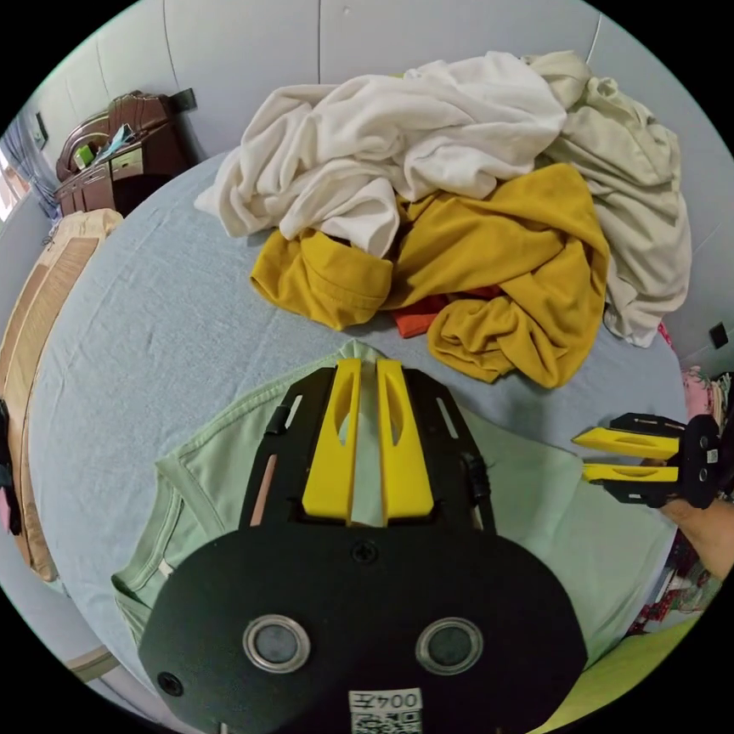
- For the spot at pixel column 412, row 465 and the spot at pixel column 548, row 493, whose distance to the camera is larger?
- The spot at pixel column 548, row 493.
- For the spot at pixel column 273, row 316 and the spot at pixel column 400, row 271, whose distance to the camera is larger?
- The spot at pixel column 273, row 316.
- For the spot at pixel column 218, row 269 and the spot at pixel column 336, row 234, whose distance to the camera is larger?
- The spot at pixel column 218, row 269.
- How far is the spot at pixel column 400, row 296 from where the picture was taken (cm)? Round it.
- 20cm.
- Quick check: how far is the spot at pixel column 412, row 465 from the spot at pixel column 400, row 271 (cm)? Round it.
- 16cm.
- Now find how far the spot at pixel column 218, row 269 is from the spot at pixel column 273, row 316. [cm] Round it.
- 10cm.
